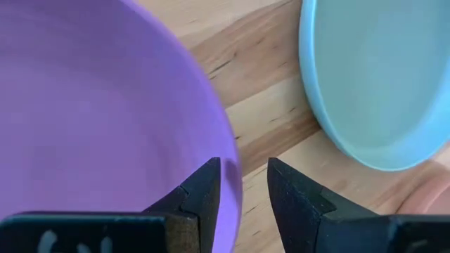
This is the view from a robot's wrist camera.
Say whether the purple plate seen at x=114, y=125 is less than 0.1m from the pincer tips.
Yes
